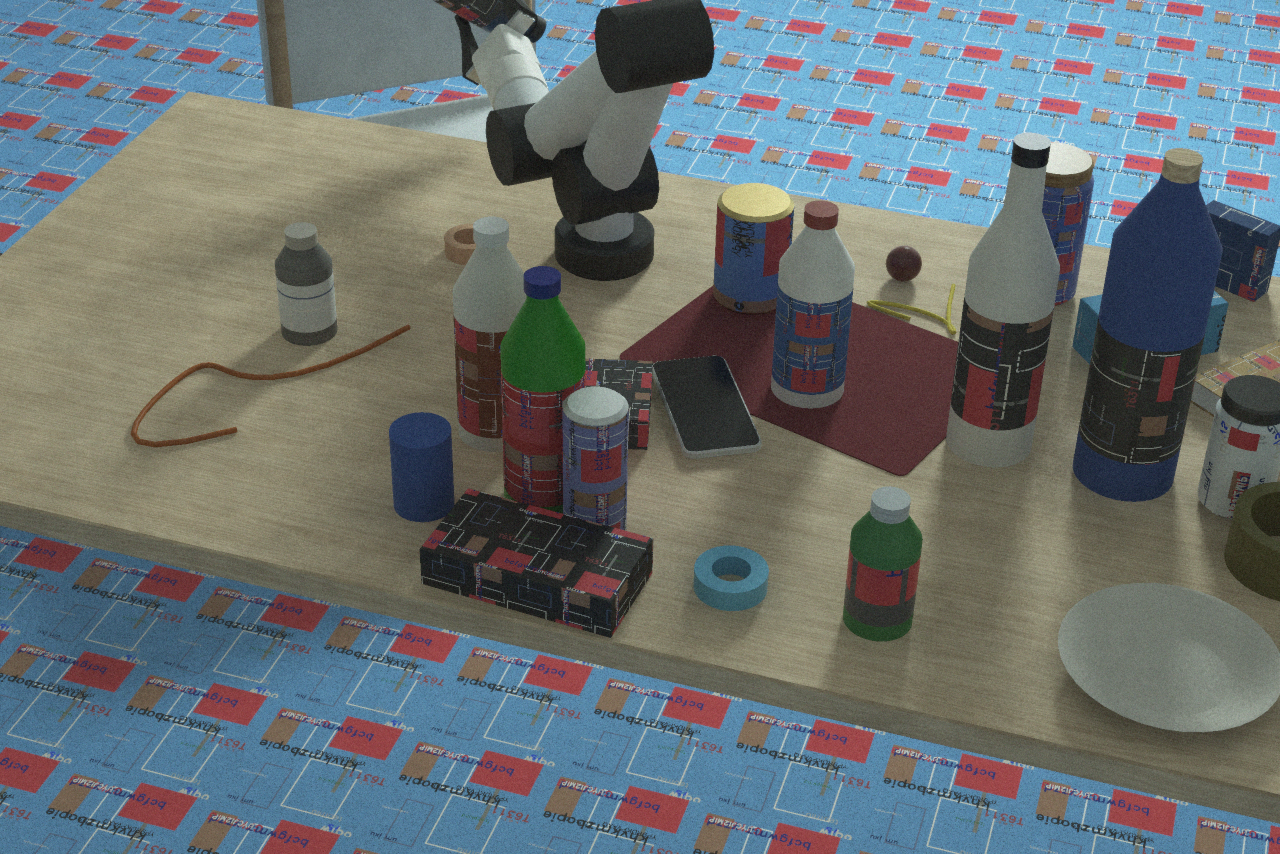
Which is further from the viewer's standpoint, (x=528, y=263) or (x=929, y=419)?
(x=528, y=263)

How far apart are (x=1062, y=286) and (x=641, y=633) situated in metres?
0.643

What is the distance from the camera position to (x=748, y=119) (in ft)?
13.495

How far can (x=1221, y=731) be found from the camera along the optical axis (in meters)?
1.530

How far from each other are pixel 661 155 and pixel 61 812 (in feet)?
6.300

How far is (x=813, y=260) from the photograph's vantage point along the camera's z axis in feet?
5.857

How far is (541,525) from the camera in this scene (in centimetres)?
165.7

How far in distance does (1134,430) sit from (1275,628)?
0.667 ft

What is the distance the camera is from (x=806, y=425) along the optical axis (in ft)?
6.041

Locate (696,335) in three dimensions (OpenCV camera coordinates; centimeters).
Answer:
(5.4, -8.8, 196.0)

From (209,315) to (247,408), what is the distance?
0.168 meters

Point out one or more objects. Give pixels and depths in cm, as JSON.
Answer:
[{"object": "box", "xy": [537, 562], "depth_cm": 161.8}]

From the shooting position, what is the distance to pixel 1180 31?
177.11 inches

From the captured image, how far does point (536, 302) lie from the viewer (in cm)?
162.3

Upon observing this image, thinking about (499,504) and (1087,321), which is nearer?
(499,504)

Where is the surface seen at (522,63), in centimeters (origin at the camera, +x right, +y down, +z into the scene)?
(-12.1, -37.6, 210.5)

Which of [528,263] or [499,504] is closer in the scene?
[499,504]

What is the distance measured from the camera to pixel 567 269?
80.60 inches
